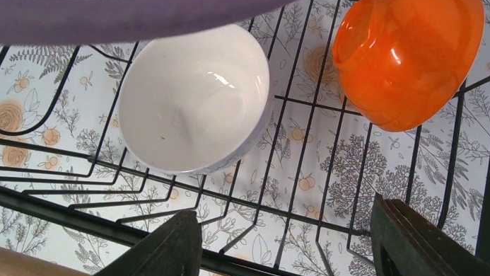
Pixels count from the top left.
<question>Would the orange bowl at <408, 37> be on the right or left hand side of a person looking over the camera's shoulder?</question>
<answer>right</answer>
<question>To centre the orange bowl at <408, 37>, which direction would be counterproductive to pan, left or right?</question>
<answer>left</answer>
